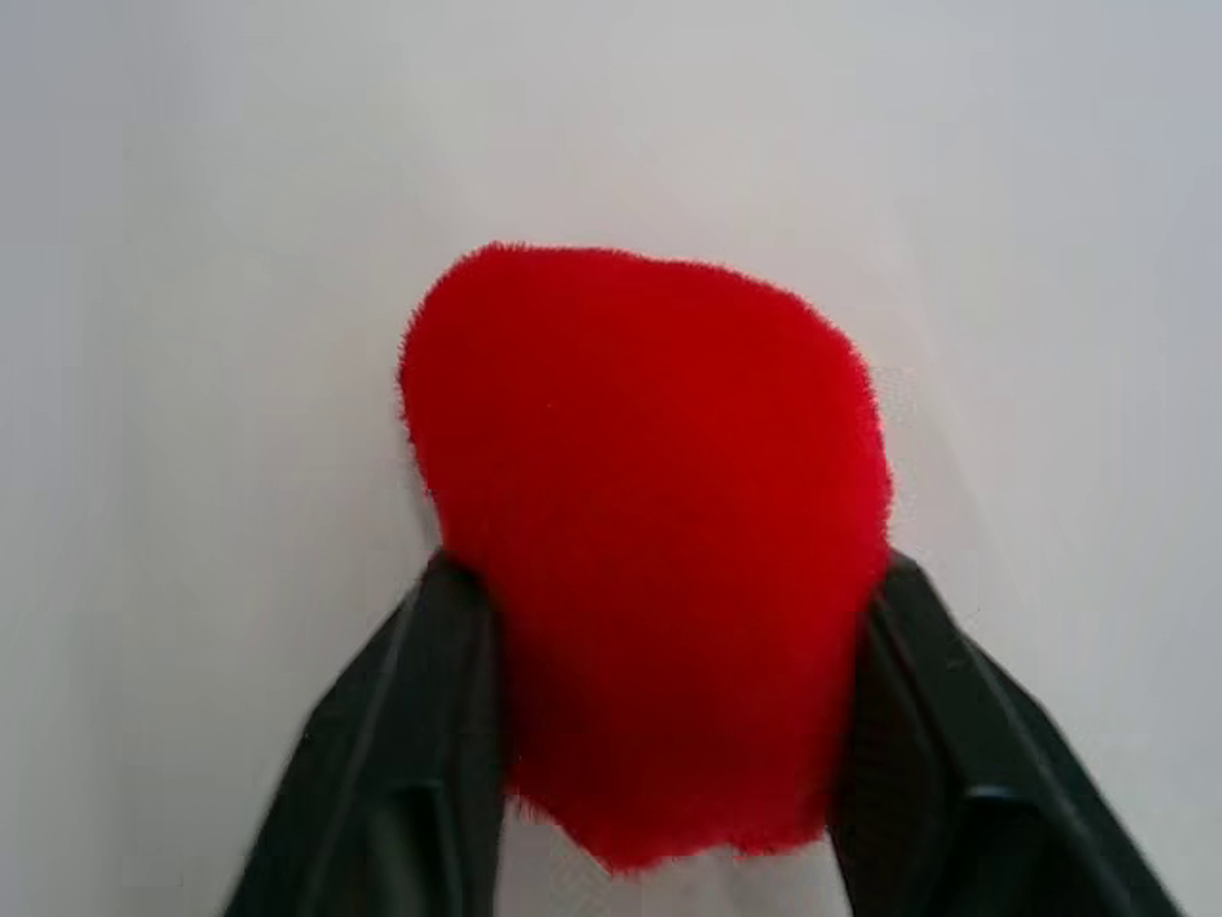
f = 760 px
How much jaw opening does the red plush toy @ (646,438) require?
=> 4.2 cm.
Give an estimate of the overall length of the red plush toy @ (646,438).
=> 6.7 cm.
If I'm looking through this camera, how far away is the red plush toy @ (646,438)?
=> 6.9 cm.
